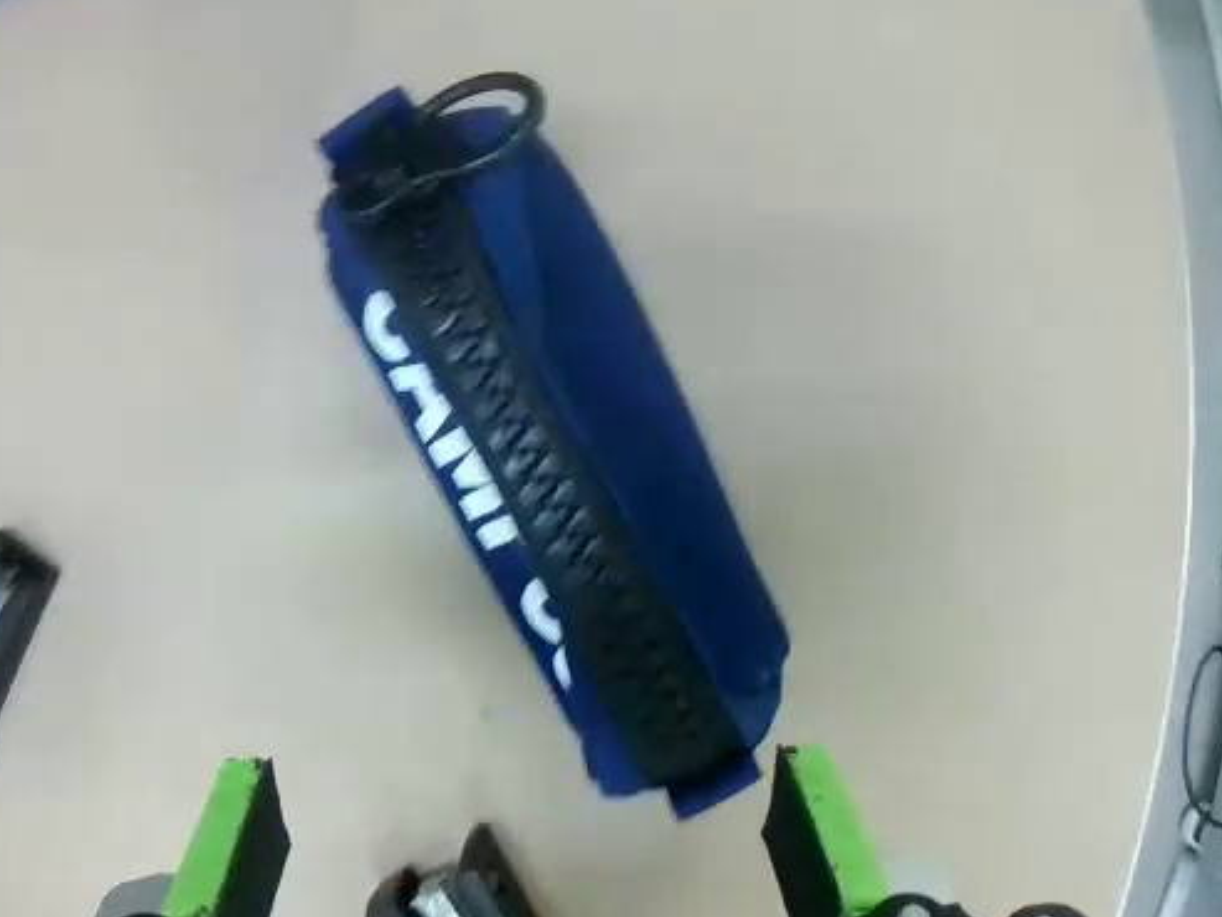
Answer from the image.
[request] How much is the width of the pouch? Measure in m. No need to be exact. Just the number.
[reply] 0.08
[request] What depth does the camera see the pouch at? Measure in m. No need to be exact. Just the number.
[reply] 0.22
